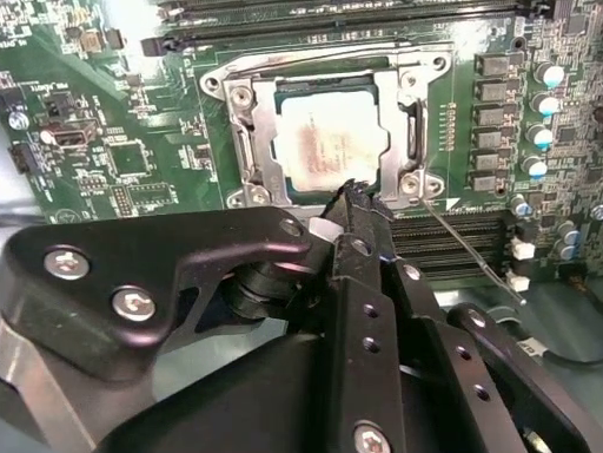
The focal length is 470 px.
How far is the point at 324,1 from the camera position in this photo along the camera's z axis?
0.584ft

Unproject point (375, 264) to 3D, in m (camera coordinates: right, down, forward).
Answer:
(0.019, 0.010, 0.116)

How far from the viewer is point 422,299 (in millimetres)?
111

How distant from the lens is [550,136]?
0.195m

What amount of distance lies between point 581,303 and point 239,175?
7.13 inches

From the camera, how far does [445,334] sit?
0.094 metres

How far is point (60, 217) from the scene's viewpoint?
0.770 feet

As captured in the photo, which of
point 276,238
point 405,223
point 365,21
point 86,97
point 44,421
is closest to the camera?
point 44,421

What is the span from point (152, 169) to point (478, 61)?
150mm

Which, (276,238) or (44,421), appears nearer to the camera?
(44,421)

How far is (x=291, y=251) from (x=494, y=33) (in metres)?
0.137

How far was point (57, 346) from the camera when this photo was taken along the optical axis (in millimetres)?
67

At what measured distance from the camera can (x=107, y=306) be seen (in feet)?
0.222

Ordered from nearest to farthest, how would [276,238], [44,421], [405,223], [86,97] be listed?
[44,421]
[276,238]
[86,97]
[405,223]

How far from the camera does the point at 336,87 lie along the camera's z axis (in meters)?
0.193

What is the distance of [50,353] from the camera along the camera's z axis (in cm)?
6.8

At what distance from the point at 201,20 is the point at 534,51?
5.22 inches

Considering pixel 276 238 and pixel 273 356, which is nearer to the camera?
pixel 273 356

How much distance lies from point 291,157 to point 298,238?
101 mm

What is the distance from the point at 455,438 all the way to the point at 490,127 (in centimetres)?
16.0

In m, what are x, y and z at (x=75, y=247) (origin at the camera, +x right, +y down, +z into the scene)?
(-0.035, 0.003, 0.075)

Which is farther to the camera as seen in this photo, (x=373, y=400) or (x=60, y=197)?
(x=60, y=197)

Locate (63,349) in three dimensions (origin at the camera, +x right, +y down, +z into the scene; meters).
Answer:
(-0.034, 0.017, 0.067)
